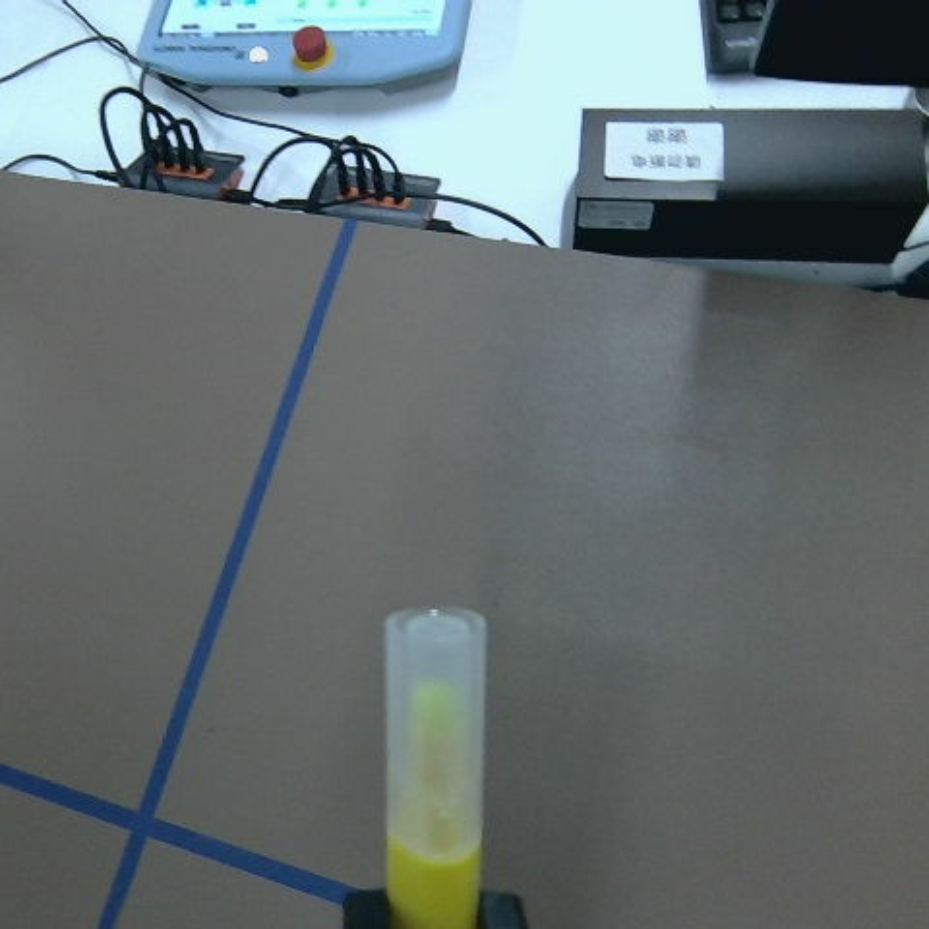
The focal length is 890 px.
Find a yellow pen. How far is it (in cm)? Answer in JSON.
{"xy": [436, 647], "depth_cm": 13.4}
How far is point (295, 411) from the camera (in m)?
0.56
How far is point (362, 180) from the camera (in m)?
0.69
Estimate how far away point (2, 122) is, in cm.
85.5
